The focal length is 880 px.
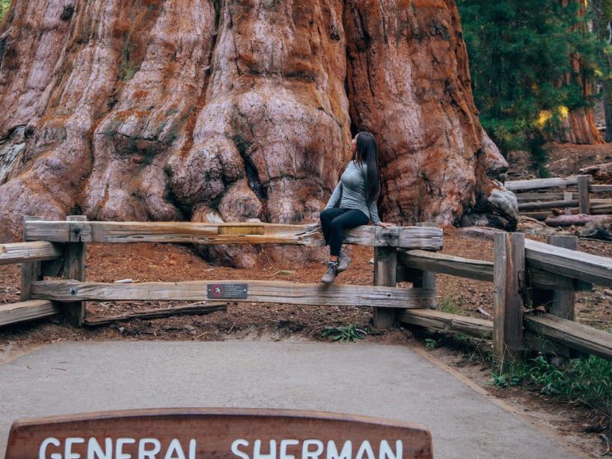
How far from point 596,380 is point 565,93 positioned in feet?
51.2

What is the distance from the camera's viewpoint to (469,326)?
8997 millimetres

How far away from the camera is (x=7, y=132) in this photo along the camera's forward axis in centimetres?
1332

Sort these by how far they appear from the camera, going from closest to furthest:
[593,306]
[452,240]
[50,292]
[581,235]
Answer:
[50,292] → [593,306] → [452,240] → [581,235]

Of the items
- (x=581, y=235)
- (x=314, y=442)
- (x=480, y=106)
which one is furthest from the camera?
(x=480, y=106)

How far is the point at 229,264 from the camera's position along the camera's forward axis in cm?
1190

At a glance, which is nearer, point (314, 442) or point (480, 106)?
point (314, 442)

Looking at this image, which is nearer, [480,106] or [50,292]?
[50,292]

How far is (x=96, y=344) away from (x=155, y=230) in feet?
4.52

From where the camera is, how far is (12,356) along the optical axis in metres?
8.41

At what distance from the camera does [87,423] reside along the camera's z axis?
4.30 m

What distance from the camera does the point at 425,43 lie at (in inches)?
596

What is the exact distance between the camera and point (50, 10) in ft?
47.4

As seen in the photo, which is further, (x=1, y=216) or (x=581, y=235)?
(x=581, y=235)

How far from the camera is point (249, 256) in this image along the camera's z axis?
11914 millimetres

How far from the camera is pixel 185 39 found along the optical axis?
13.2m

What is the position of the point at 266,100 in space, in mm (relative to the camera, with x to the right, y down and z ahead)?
(-559, -1820, 12345)

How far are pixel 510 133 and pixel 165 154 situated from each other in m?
12.2

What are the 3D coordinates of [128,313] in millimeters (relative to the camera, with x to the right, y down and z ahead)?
(-2073, 983, 10245)

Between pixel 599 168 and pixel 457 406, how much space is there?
20.8m

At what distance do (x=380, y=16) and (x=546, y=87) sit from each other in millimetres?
8007

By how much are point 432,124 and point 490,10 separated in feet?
25.6

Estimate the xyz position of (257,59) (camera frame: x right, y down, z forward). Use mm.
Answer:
(-711, -2480, 12784)
